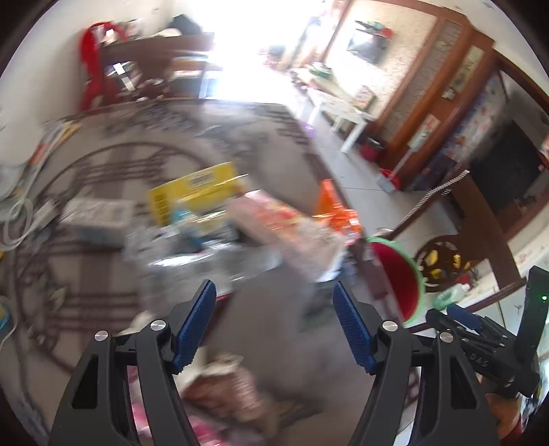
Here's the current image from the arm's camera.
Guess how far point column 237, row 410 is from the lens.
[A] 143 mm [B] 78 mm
A
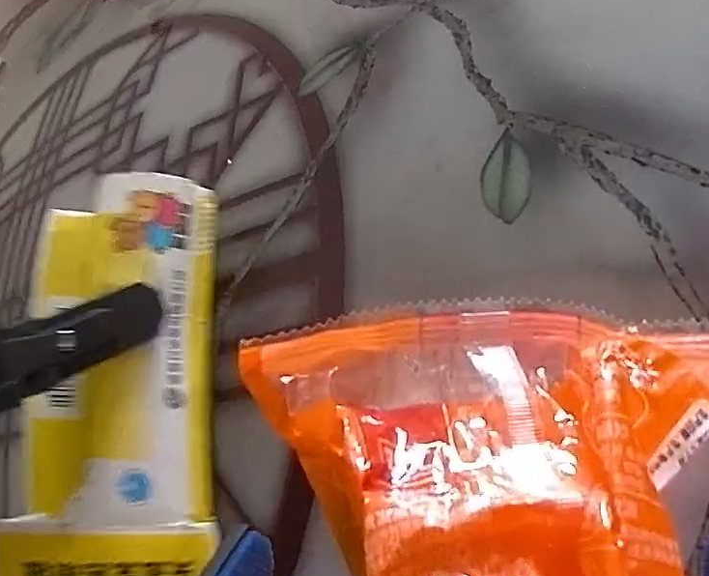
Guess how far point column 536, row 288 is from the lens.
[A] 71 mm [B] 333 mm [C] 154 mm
C
